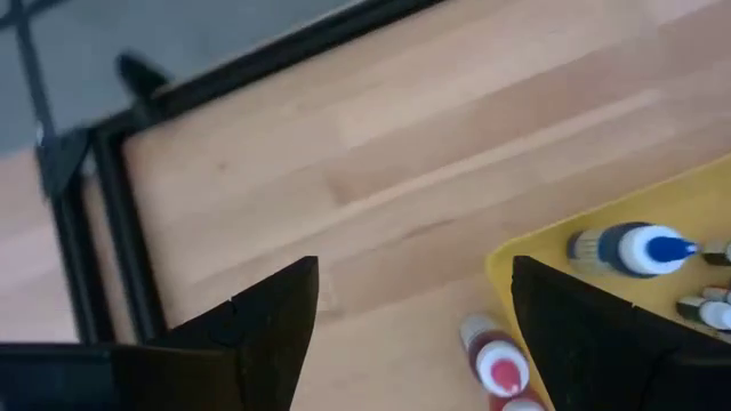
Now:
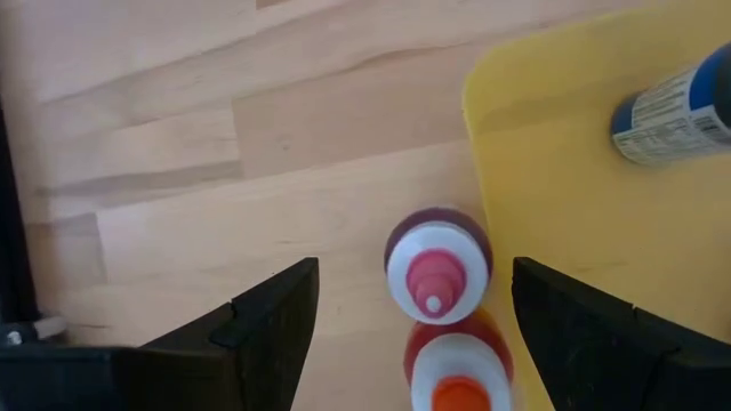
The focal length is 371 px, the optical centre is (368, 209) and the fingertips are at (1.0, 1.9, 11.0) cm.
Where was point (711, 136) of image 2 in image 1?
[610, 269]
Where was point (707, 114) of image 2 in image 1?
[605, 261]
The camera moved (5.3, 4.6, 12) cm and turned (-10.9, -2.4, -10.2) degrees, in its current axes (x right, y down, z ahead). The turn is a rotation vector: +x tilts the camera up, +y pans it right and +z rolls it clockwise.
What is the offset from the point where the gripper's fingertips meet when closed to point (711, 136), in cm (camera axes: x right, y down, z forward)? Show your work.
Same point in image 1: (610, 269)
Lens distortion: small
Without the rotation = (610, 269) rotated by (10.9, 2.4, 10.2) degrees = (618, 242)
Parallax in y = 242 - 136 = 106 px
Pixels from centre = 242 - 209 = 33 px
Depth = (focal length * move down - pixels from centre * move ahead) / parallax = (371 * 4.6 - 33 * 12) / 106 = (1706.6 - 396) / 106 = 1310.6 / 106 = 12.4 cm
Right of the camera = (x - centre x) * depth / focal length = (711 - 368) * 12.4 / 371 = 11.5 cm
Down from the camera = (y - centre y) * depth / focal length = (136 - 209) * 12.4 / 371 = -2.4 cm
Offset = (right, down, depth) - fingertips = (11.5, -2.4, 12.4) - (1.0, 1.9, 11.0) = (10.5, -4.3, 1.4) cm
Between the fingers? no
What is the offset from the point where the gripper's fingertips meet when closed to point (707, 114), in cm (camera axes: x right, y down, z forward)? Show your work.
Same point in image 1: (605, 261)
Lens distortion: small
Without the rotation = (605, 261) rotated by (10.9, 2.4, 10.2) degrees = (616, 234)
Parallax in y = 234 - 114 = 120 px
Pixels from centre = 234 - 209 = 25 px
Depth = (focal length * move down - pixels from centre * move ahead) / parallax = (371 * 4.6 - 25 * 12) / 120 = (1706.6 - 300) / 120 = 1406.6 / 120 = 11.7 cm
Right of the camera = (x - centre x) * depth / focal length = (707 - 368) * 11.7 / 371 = 10.7 cm
Down from the camera = (y - centre y) * depth / focal length = (114 - 209) * 11.7 / 371 = -3.0 cm
Offset = (right, down, depth) - fingertips = (10.7, -3.0, 11.7) - (1.0, 1.9, 11.0) = (9.7, -4.9, 0.7) cm
Between the fingers? no
